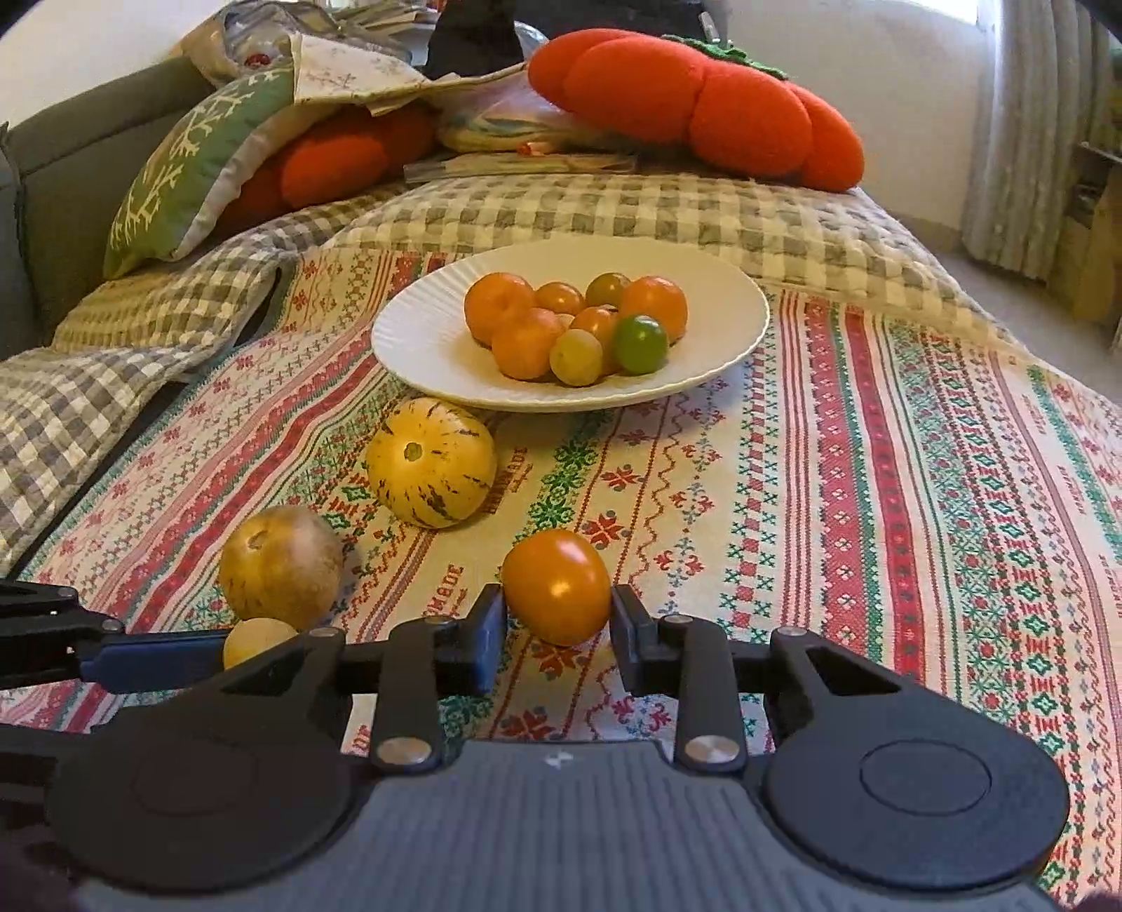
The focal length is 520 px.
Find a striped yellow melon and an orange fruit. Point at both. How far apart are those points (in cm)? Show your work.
Striped yellow melon: at (430, 457), depth ≈ 19.0 cm
Orange fruit: at (555, 577), depth ≈ 13.9 cm
Difference in the image plane ≈ 5.8 cm
Depth difference = 19.0 - 13.9 = 5.1 cm
Straight-line distance = √(difference in the image plane² + depth difference²) = √(5.8² + 5.1²) = 7.7 cm
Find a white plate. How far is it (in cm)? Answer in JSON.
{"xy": [422, 340], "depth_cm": 27.1}
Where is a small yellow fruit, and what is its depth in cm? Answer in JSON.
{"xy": [243, 638], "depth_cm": 12.4}
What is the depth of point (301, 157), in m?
0.46
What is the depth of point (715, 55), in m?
0.38
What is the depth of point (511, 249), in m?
0.34
